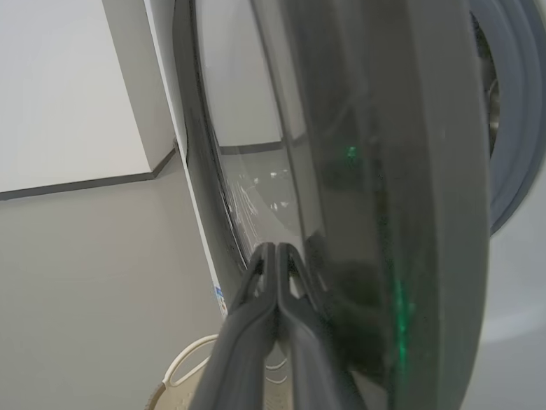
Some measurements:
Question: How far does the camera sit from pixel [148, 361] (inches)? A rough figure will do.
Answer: 26 in

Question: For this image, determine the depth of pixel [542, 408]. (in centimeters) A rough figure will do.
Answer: 28 cm

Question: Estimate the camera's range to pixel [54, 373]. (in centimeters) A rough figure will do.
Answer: 64 cm

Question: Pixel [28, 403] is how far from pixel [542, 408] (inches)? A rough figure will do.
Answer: 30 in

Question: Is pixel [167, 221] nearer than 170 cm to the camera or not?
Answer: yes

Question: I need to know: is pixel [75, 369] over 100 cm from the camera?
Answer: no

